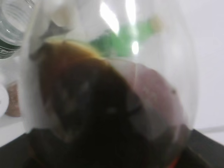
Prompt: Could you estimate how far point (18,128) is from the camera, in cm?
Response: around 28.4 cm

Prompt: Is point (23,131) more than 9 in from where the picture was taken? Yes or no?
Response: yes

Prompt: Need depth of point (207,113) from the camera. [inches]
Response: around 14.2 in

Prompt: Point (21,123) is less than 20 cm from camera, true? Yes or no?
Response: no

